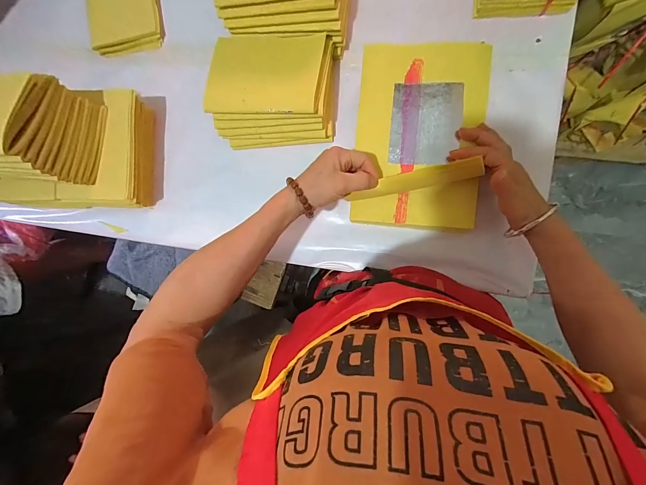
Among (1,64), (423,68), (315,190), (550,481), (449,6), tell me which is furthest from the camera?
(1,64)

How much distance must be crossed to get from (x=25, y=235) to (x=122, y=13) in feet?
2.776

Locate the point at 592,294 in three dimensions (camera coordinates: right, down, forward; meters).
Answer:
(0.264, 0.051, 0.287)

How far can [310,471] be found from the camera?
12.9 cm

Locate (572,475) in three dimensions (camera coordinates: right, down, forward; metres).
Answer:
(0.102, 0.096, 0.120)

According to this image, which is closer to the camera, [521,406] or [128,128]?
[521,406]

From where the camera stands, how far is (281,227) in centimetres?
33.3

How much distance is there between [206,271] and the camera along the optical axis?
0.967ft

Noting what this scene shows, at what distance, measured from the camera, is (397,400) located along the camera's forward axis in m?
0.143

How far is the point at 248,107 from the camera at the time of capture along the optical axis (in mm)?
388

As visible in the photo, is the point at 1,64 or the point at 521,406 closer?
the point at 521,406

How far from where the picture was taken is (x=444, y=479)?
12.2 centimetres

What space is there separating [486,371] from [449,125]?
31.6cm

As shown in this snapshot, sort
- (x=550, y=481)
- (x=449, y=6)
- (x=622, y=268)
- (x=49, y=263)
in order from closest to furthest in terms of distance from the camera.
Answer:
(x=550, y=481)
(x=449, y=6)
(x=622, y=268)
(x=49, y=263)

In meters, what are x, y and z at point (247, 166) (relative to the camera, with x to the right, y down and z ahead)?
(-0.129, -0.131, 0.502)

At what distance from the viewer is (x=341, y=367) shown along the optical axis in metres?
0.159

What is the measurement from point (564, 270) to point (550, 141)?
0.611 ft

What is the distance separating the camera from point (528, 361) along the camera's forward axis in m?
0.160

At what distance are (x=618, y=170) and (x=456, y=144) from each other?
4.001 feet

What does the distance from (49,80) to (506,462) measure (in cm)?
56.8

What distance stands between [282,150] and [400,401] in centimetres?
44.1

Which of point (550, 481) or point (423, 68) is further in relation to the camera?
point (423, 68)

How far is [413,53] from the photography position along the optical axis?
38.0cm
